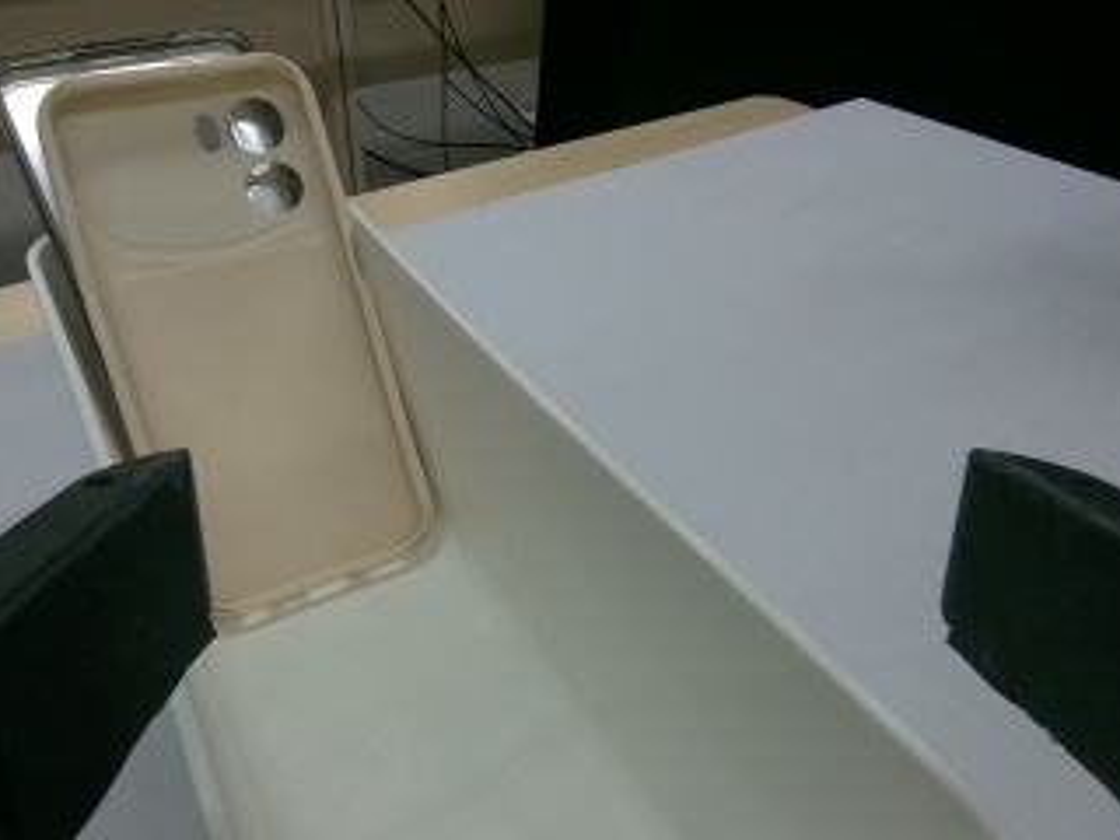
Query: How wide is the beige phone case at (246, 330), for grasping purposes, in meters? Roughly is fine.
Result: 0.08 m
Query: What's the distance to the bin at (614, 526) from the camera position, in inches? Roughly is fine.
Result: 7 in
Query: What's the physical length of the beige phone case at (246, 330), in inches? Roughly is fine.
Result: 7 in
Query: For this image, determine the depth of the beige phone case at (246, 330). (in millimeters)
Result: 246 mm
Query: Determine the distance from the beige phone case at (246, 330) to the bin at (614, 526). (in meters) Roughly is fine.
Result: 0.14 m
